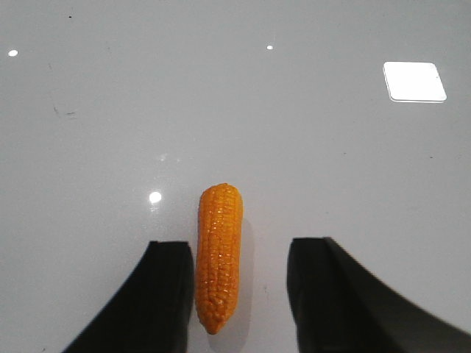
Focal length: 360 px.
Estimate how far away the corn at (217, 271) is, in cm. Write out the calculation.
True size ≈ 13.5 cm
Edges: (214, 333), (222, 183)
Apparent size = √((222 − 214)² + (333 − 183)²) = 150 px
Distance from the camera = focal length × true size ÷ apparent size = 360 × 13.5 ÷ 150 = 32.4 cm
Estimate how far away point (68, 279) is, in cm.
35.1
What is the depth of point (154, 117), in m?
0.470
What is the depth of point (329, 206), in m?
0.393
